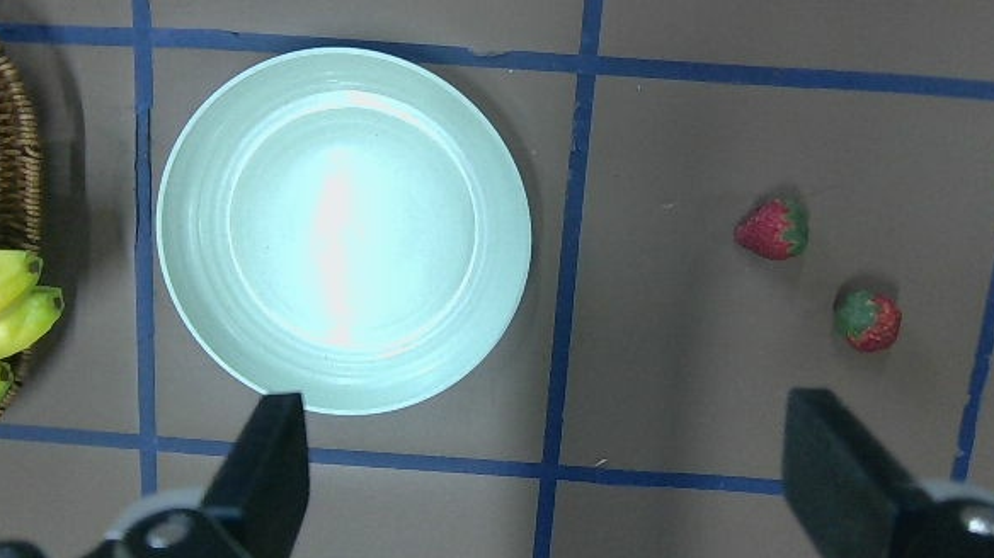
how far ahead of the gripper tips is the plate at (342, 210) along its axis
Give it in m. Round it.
approx. 0.28 metres
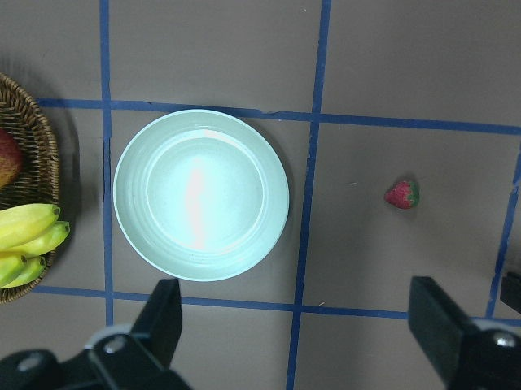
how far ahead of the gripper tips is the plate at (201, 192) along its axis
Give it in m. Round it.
approx. 0.29 metres
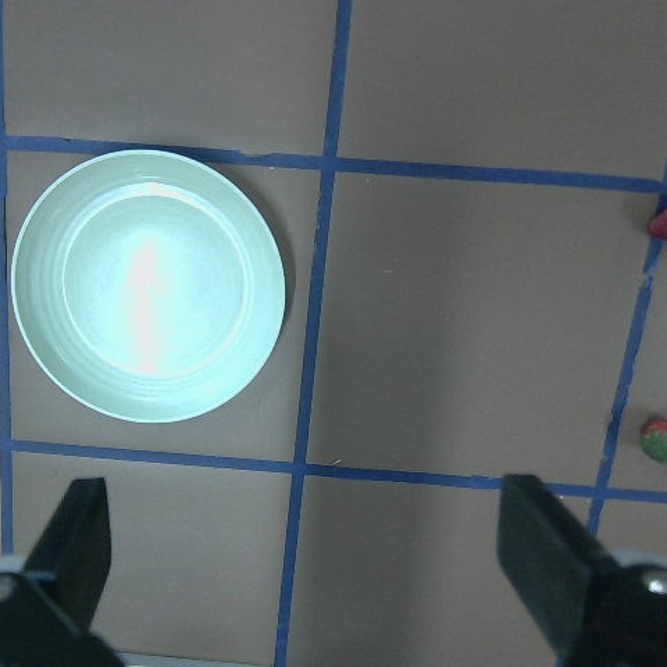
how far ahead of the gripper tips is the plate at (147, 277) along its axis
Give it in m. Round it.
approx. 0.33 metres
